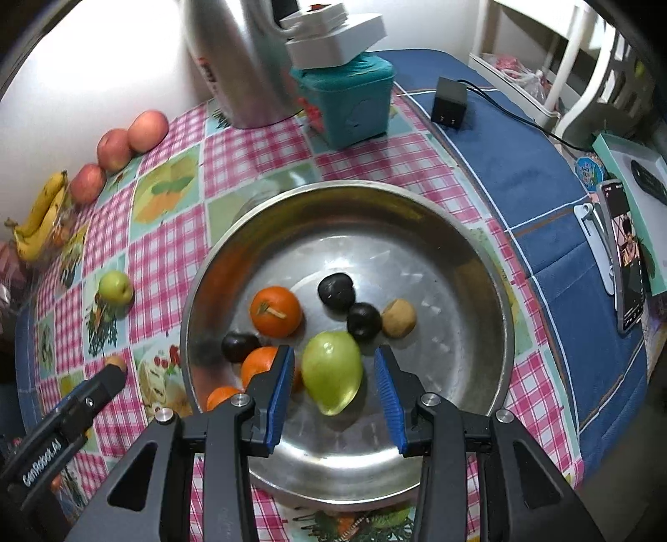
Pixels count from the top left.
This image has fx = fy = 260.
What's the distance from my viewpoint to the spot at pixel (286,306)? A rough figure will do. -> about 162 mm
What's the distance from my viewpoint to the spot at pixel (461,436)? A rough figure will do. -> about 56 mm
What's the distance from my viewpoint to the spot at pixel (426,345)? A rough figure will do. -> about 171 mm
